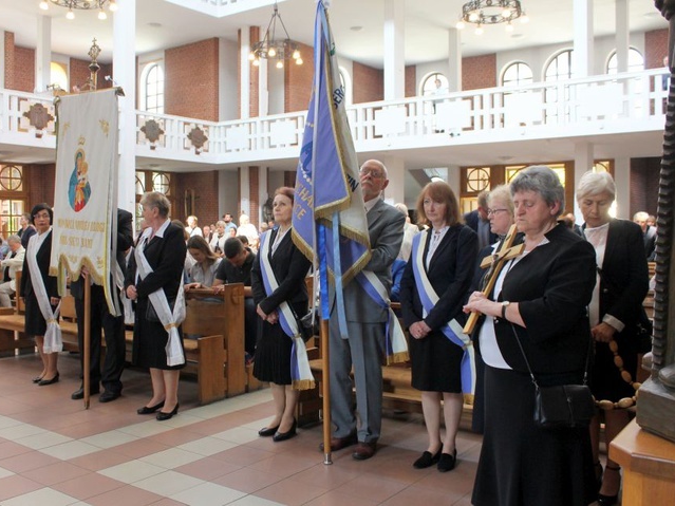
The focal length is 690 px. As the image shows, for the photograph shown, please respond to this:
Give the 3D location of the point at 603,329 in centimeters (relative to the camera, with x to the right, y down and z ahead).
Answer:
(127, 36, 331)

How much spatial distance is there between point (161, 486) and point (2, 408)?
2.42 meters

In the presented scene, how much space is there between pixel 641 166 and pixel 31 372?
17720 mm

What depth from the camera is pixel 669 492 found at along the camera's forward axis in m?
1.43

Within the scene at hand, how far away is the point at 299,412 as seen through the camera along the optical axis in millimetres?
4986

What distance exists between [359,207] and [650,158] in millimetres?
17856

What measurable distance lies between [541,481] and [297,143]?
614 inches

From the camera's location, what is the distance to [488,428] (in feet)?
9.09

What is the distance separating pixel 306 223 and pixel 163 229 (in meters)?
1.62

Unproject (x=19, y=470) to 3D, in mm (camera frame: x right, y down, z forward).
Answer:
(-1914, 1310, 4081)

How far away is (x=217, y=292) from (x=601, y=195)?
3603 millimetres

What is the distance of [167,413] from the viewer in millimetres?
5229

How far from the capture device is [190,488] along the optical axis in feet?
12.5

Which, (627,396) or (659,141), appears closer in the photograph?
(627,396)

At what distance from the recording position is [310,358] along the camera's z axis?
5.30 meters

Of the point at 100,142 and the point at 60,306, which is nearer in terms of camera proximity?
the point at 100,142

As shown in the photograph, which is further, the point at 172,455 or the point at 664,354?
the point at 172,455

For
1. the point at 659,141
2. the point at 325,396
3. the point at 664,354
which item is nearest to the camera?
the point at 664,354

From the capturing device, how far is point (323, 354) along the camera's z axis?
13.9 ft

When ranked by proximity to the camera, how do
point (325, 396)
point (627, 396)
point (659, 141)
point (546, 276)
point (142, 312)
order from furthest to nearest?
point (659, 141), point (142, 312), point (325, 396), point (627, 396), point (546, 276)

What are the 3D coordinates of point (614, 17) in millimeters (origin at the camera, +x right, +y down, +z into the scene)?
(7435, -6333, 18701)

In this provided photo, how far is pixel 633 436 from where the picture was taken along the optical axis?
5.04 ft

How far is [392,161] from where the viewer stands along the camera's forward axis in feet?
56.6
